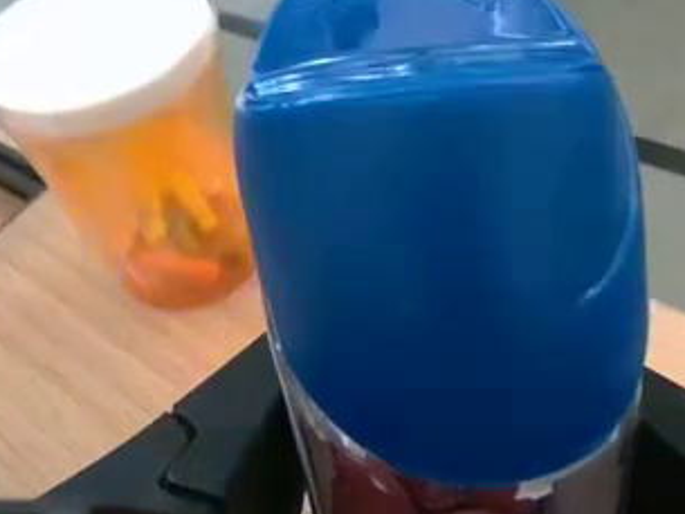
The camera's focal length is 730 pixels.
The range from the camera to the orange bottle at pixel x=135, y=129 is 13 centimetres.
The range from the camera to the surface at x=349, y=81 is 7 centimetres.
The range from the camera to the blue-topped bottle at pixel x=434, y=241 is 7 centimetres.
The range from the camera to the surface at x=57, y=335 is 18 centimetres.
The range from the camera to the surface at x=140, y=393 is 17 centimetres.
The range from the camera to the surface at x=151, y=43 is 14 centimetres.
